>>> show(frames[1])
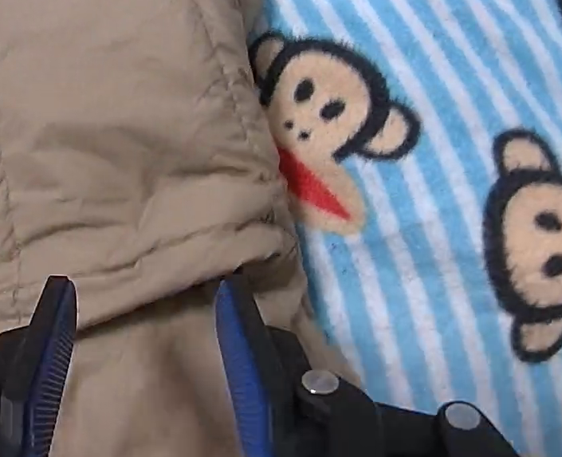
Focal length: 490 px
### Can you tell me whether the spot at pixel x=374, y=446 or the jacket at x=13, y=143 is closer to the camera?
That's the spot at pixel x=374, y=446.

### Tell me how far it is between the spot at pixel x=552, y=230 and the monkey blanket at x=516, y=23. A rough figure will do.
Somewhere around 8 cm.

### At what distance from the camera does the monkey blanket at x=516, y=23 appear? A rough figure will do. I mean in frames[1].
Approximately 18 cm.

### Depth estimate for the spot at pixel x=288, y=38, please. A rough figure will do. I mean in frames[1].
Roughly 21 cm from the viewpoint.

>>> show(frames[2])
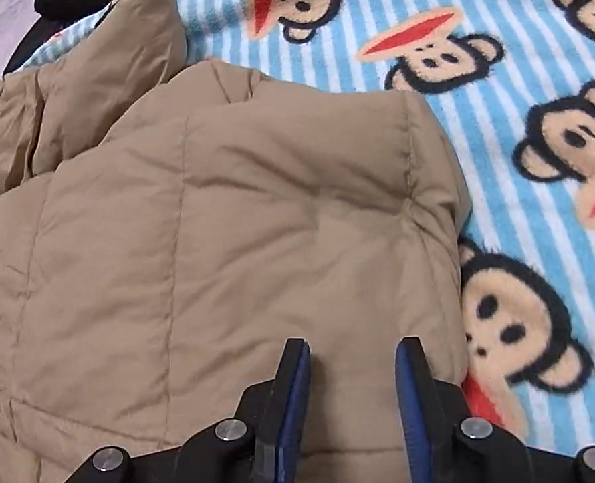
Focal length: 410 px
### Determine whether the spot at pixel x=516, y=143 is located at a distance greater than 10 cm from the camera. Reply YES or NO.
YES

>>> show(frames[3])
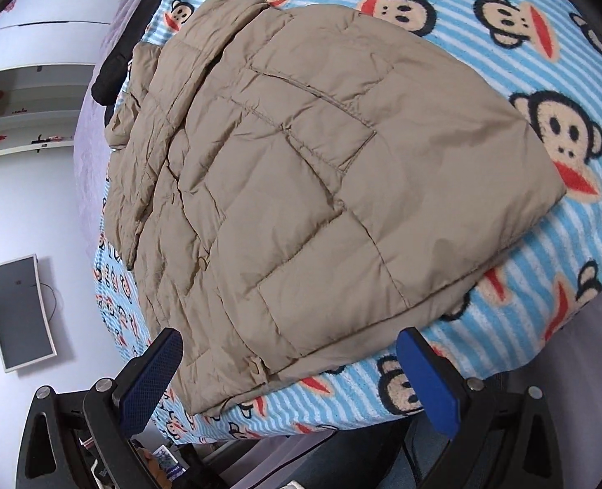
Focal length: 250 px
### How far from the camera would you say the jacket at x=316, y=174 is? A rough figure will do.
Looks like 16 cm.

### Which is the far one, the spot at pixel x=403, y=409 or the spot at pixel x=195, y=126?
I'd go with the spot at pixel x=195, y=126.

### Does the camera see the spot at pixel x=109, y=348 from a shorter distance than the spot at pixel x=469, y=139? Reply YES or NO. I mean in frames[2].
YES

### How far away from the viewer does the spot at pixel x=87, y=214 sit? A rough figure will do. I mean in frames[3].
73 cm.

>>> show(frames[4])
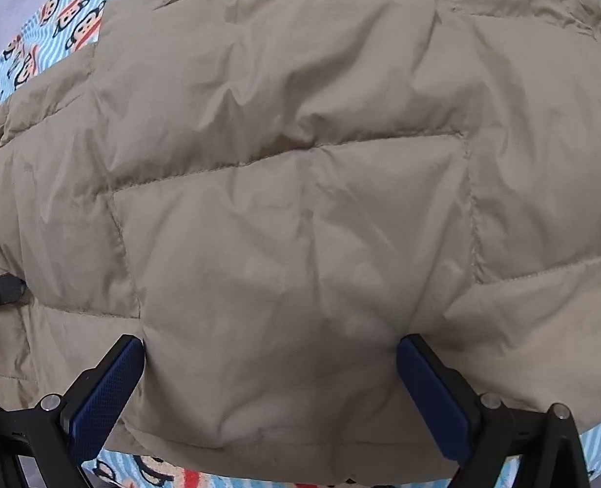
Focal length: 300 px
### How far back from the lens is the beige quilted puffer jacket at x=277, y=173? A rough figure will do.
The beige quilted puffer jacket at x=277, y=173 sits about 11 cm away.

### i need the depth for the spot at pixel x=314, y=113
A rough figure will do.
11 cm.

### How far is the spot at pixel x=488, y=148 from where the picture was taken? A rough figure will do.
Maybe 9 cm.

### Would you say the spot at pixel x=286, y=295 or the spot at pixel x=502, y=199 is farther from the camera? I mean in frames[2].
Farther: the spot at pixel x=502, y=199

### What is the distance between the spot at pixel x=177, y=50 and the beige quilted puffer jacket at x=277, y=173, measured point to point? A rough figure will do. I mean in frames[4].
Looks like 8 cm.

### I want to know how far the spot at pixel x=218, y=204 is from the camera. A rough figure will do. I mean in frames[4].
Roughly 12 cm.

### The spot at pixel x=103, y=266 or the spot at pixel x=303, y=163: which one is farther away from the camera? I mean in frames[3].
The spot at pixel x=103, y=266 is the farther one.

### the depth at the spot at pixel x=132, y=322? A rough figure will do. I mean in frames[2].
15 cm.

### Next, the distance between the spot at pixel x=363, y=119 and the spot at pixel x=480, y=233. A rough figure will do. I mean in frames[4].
I'd say 6 cm.

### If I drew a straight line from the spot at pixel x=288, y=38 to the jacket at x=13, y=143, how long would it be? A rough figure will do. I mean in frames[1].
I get 13 cm.

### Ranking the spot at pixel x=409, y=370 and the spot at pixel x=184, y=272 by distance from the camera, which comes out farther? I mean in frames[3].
My answer is the spot at pixel x=184, y=272.

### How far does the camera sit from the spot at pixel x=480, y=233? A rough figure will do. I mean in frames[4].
Depth: 10 cm.

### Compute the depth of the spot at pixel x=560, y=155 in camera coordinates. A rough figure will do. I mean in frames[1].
That's 18 cm.

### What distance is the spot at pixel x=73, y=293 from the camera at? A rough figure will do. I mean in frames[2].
About 17 cm from the camera.

